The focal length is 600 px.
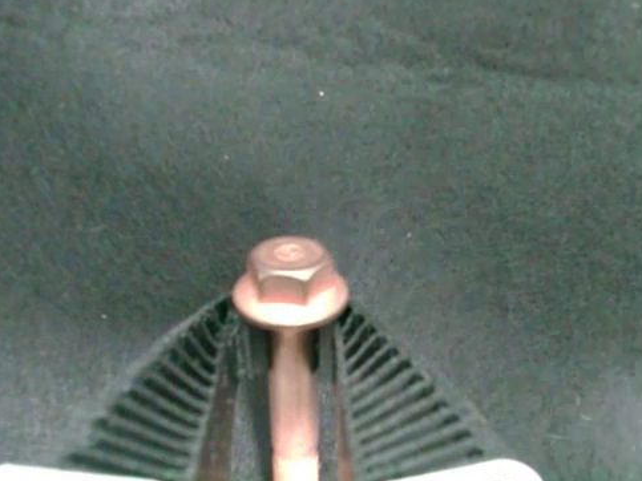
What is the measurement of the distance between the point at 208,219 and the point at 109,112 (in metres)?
0.03

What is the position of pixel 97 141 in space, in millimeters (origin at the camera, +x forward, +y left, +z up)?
(134, 50, 22)

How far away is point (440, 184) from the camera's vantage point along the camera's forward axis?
13.4 centimetres

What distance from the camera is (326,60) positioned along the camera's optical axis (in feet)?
0.44

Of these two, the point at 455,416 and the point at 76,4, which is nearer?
the point at 455,416

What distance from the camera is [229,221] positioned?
0.14 m

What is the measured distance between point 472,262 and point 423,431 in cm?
5.6

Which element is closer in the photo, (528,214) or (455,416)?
(455,416)

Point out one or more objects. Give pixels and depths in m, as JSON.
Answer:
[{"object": "black cloth bench", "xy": [511, 109], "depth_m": 0.133}, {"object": "copper-coloured hex-head metal bolt", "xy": [291, 290], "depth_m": 0.108}]

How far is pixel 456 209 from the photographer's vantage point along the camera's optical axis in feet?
0.44

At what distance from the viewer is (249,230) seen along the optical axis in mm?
135

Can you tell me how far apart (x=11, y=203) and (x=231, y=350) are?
0.07 meters

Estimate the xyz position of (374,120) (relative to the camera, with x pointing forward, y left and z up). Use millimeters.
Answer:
(134, -12, 27)

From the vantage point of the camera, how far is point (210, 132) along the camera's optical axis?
0.13 metres

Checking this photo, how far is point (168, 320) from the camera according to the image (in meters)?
0.14

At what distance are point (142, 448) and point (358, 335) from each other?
0.04 meters

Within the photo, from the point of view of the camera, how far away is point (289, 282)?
0.352 feet
